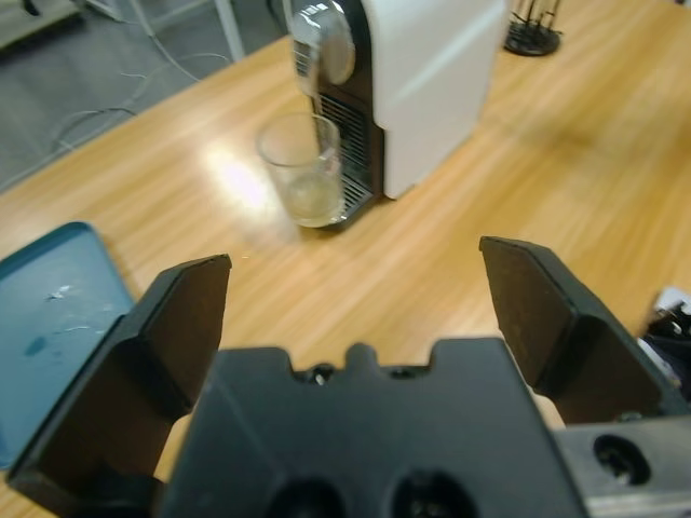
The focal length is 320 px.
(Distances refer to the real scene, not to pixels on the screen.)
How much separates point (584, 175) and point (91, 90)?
2670 millimetres

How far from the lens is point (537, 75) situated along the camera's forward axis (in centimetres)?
50.3

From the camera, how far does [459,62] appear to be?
0.307m

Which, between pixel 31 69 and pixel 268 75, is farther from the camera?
pixel 31 69

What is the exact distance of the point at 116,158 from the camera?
44.8 cm

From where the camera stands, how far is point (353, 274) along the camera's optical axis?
0.337 meters

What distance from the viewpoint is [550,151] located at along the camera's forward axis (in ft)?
1.359

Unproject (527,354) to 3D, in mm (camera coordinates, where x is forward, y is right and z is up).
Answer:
(89, 48, -21)

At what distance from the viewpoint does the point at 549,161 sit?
40.6 cm

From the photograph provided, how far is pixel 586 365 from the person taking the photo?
0.243ft

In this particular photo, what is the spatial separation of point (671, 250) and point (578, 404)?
38.5cm

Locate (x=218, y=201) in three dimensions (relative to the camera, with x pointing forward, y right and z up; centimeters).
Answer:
(39.9, -16.7, 9.8)

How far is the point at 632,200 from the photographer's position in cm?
36.8

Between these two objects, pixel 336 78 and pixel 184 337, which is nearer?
pixel 184 337

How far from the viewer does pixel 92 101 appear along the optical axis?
1.873 meters

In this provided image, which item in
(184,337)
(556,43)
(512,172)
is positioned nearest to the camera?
(184,337)

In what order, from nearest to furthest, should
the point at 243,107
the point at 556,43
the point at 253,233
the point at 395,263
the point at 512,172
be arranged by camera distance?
the point at 395,263 < the point at 253,233 < the point at 512,172 < the point at 243,107 < the point at 556,43

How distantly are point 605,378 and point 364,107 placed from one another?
0.272m

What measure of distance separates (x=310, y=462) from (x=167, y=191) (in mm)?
455

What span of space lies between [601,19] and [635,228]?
53.4 centimetres

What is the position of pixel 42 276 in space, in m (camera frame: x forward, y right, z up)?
(0.351, -0.346, 0.003)

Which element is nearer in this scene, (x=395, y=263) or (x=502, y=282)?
(x=502, y=282)

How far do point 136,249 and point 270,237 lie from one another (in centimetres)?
15.4
